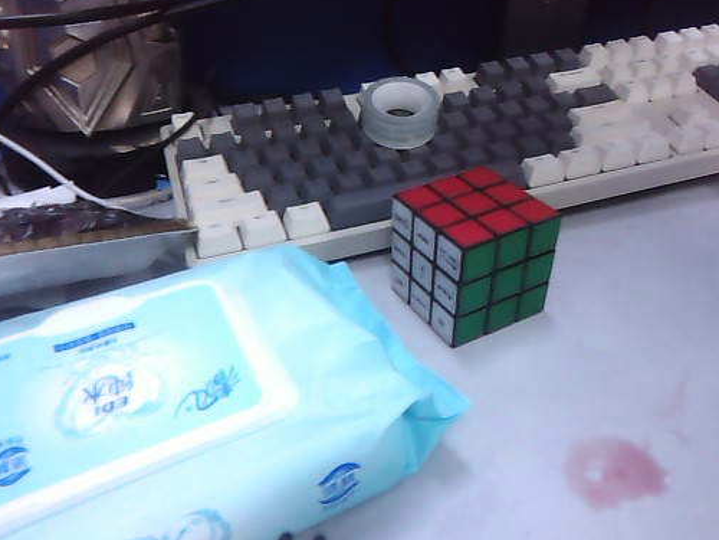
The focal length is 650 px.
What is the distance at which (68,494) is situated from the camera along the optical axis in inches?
7.38

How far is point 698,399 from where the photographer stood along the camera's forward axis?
276mm

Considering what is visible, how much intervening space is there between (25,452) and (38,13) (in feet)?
0.991

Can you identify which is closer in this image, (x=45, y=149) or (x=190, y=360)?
(x=190, y=360)

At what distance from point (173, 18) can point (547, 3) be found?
273 millimetres

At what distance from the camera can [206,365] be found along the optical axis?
22.4 centimetres

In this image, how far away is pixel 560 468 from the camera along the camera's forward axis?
0.252 meters

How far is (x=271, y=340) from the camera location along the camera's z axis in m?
0.235

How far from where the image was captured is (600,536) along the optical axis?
0.229 meters

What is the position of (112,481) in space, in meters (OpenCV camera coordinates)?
(-0.072, 0.062, 0.191)

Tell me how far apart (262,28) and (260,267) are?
31.9 cm

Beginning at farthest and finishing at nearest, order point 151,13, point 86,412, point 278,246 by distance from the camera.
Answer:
point 151,13 > point 278,246 > point 86,412

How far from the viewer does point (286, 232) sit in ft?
1.150

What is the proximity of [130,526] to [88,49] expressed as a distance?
32.1 centimetres

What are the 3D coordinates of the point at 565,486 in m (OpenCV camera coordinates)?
(0.078, 0.082, 0.246)

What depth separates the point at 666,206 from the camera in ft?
1.296

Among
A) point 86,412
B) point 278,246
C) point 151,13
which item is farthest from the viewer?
point 151,13

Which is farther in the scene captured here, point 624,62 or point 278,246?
point 624,62

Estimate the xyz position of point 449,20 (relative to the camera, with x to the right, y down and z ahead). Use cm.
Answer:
(7.5, -20.8, 54.9)

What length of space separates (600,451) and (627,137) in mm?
215

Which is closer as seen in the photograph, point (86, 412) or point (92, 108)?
point (86, 412)

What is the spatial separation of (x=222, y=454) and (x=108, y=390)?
0.047 m

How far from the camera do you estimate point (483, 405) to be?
280mm
